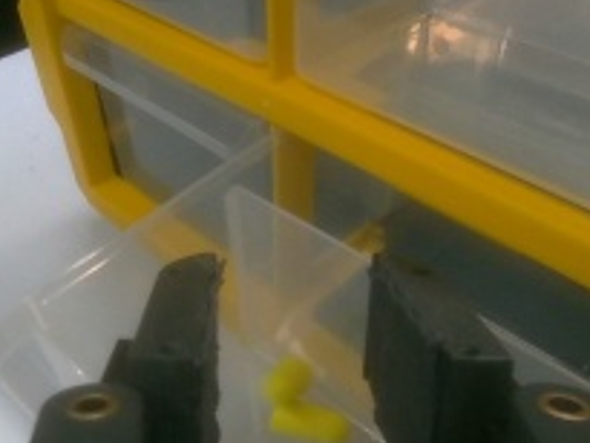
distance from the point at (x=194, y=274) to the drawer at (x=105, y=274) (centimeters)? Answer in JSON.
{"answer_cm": 5.8}
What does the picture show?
A gripper's two dark fingers are in front of a yellow-framed unit with clear plastic drawers, with small yellow objects between the fingers.
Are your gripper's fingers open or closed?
They are open, with a gap between them.
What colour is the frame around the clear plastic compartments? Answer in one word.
Yellow
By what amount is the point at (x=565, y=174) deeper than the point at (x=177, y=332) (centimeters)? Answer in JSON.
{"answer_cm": 6.0}
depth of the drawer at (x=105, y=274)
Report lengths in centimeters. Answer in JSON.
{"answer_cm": 15.3}
